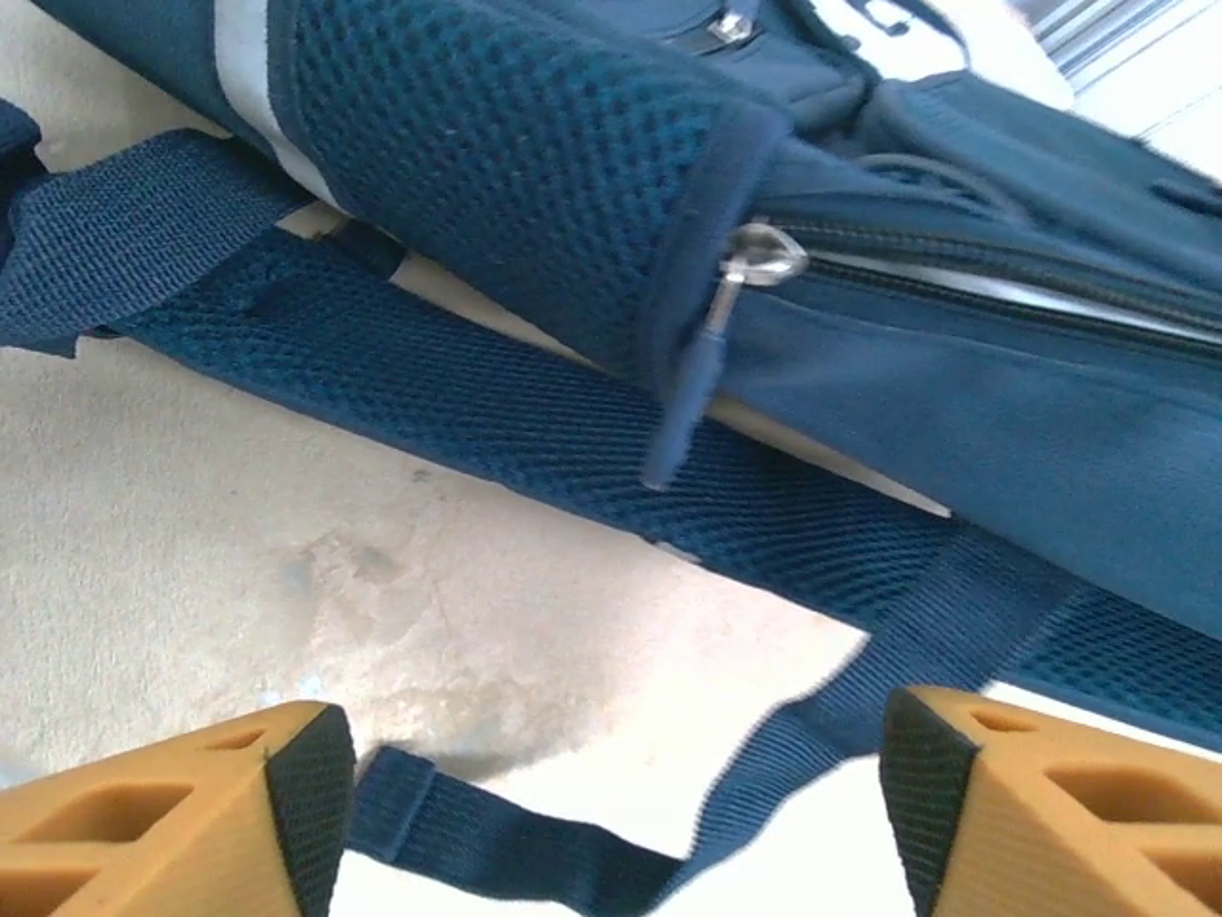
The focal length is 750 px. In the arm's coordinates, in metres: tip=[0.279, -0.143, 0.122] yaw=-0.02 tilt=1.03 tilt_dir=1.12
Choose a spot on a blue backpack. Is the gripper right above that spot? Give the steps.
Blue backpack: pixel (957, 285)
Where the gripper would land: (369, 765)
Error right in the image ≈ 0.032 m
Error up in the image ≈ 0.059 m
Image right, in the arm's axes = (cos(yaw), sin(yaw)) = (cos(-0.02), sin(-0.02)) = (1.000, -0.020)
Image up, in the arm's axes = (-sin(yaw), cos(yaw)) = (0.020, 1.000)
Move = error right * image right + error up * image up = 0.032 * (1.000, -0.020) + 0.059 * (0.020, 1.000) = (0.033, 0.058) m
New position = tip + move = (0.279, -0.143) + (0.033, 0.058) = (0.312, -0.085) m
Length of the move = sqrt(0.033^2 + 0.058^2) = 0.067 m
Lined up (within 0.02 m)? 0.067 >= 0.02, so no
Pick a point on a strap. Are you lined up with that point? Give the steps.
Strap: pixel (149, 218)
Where the gripper would land: (369, 765)
Error right in the image ≈ -0.069 m
Error up in the image ≈ 0.093 m
Image right, in the arm's axes = (cos(yaw), sin(yaw)) = (cos(-0.02), sin(-0.02)) = (1.000, -0.020)
Image up, in the arm's axes = (-sin(yaw), cos(yaw)) = (0.020, 1.000)
Move = error right * image right + error up * image up = -0.069 * (1.000, -0.020) + 0.093 * (0.020, 1.000) = (-0.067, 0.094) m
New position = tip + move = (0.279, -0.143) + (-0.067, 0.094) = (0.212, -0.049) m
Length of the move = sqrt((-0.067)^2 + 0.094^2) = 0.115 m
Lined up (within 0.02 m)? 0.115 >= 0.02, so no
